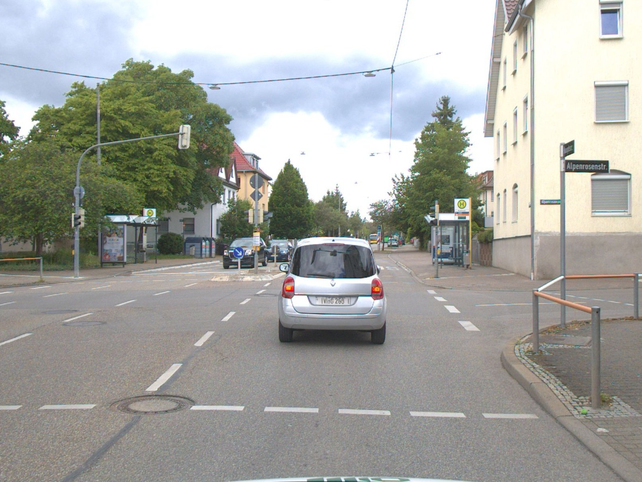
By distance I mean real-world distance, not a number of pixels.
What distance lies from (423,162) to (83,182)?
42.8 meters

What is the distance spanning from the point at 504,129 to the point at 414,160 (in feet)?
133

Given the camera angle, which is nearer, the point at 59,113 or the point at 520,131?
the point at 520,131

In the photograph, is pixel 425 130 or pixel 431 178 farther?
pixel 425 130

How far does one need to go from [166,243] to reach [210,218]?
7307mm

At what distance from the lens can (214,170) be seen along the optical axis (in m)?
54.5

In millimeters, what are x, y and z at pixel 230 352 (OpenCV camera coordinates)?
(-1263, 1489, 9115)

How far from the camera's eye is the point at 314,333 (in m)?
9.25

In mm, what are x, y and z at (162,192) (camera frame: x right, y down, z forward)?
(-11045, -3232, 45122)

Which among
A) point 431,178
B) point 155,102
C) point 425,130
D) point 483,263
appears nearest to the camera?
point 483,263

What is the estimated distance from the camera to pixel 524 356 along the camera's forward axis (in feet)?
27.5

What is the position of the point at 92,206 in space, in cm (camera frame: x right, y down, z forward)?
(-1265, -180, 3601)

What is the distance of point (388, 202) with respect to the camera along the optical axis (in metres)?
73.5

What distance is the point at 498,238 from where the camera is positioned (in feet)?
108

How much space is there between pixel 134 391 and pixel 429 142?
224ft

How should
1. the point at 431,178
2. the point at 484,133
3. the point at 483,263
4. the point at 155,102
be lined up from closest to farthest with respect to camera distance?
the point at 484,133, the point at 483,263, the point at 155,102, the point at 431,178

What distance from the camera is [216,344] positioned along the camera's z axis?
32.2 ft

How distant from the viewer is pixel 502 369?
8.13m

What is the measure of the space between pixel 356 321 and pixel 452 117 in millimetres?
69953

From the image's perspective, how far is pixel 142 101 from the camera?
1842 inches

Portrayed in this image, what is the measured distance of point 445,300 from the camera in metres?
18.5

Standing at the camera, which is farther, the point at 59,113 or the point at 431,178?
the point at 431,178

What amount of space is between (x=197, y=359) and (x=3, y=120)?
46.8 meters
